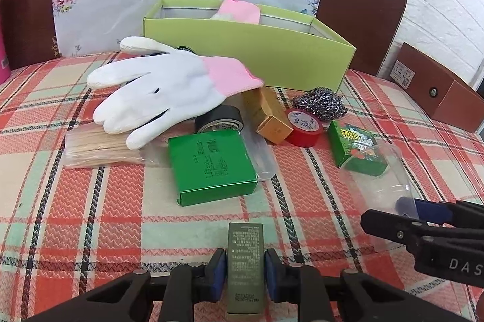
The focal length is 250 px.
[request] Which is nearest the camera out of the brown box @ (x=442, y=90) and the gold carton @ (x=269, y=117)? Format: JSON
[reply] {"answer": "gold carton"}
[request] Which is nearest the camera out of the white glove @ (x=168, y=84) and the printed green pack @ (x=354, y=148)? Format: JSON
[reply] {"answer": "white glove"}
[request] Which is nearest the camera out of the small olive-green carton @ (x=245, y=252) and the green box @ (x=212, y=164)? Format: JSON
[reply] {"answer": "small olive-green carton"}
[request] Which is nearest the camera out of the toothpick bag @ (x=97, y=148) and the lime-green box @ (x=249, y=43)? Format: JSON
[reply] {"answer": "toothpick bag"}
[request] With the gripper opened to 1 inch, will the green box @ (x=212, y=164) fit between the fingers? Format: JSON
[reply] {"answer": false}
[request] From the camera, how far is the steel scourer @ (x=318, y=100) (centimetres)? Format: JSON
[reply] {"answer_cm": 27.0}
